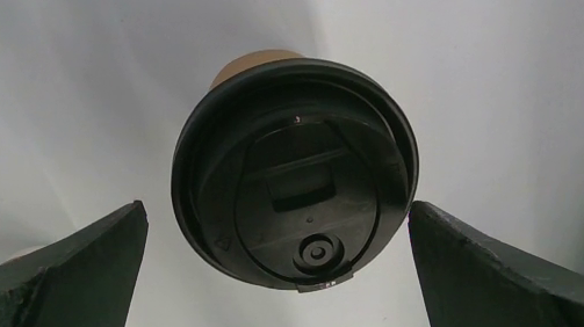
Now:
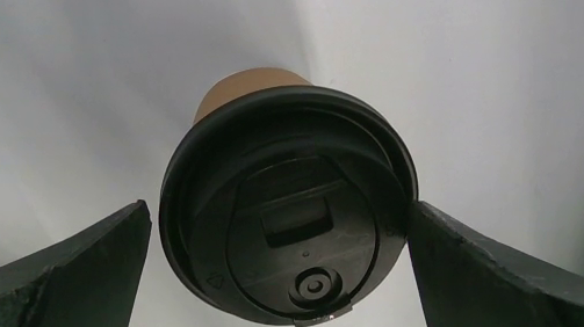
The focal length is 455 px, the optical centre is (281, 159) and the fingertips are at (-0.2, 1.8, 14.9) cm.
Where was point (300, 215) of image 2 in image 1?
[305, 181]
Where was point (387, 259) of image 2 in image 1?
[387, 228]
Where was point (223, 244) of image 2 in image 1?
[231, 207]
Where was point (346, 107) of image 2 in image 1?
[350, 79]
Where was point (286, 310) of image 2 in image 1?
[289, 275]
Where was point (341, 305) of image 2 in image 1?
[343, 272]
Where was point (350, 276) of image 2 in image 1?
[351, 244]
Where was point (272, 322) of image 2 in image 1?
[276, 286]
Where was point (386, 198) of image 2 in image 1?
[387, 169]
